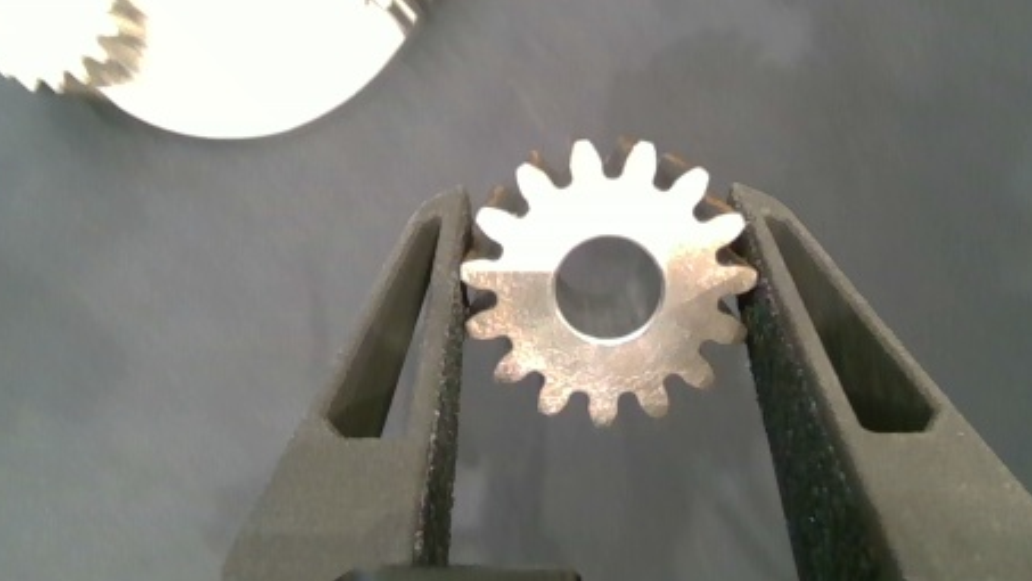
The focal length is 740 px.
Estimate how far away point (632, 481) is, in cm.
24.3
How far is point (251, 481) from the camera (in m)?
0.251
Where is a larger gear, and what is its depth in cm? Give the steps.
Position in the image: (600, 208)
Edge pixels: (609, 178), (609, 422)
Apparent size = 422 - 178 = 244 px
Physical size ≈ 3.5 cm
Depth = focal length · physical size / apparent size = 740 · 3.5 / 244 = 10.6 cm
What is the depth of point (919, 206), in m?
0.233
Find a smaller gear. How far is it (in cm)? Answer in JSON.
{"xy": [53, 28], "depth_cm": 21.0}
